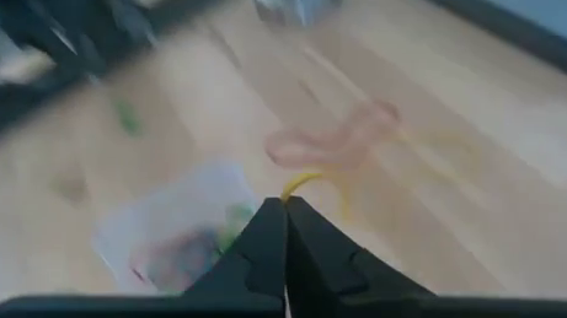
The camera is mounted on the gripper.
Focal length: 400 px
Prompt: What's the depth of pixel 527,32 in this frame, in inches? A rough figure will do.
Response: 17in

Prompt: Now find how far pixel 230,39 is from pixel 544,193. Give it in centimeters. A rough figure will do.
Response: 41cm

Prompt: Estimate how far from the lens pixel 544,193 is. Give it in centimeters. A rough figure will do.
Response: 35cm

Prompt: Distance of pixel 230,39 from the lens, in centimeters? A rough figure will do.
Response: 56cm

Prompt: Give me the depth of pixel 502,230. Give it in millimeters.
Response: 341mm

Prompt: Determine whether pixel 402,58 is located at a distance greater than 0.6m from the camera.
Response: no

